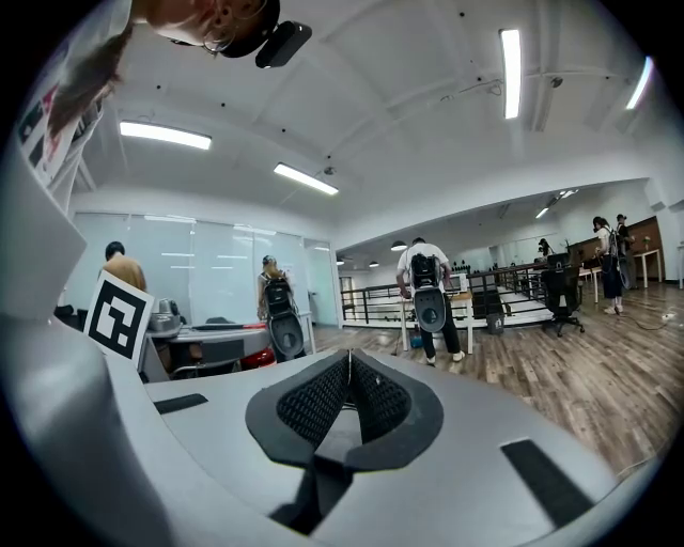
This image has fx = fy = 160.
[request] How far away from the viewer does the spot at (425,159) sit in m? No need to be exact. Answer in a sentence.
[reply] From the lens, the spot at (425,159) is about 2.7 meters away.
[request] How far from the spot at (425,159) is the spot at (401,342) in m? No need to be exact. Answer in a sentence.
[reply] The actual distance between the spot at (401,342) and the spot at (425,159) is close to 3.5 meters.
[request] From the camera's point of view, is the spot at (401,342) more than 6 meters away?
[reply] no
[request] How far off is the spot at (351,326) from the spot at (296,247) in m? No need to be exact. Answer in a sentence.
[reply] The Euclidean distance from the spot at (296,247) to the spot at (351,326) measures 2.4 meters.
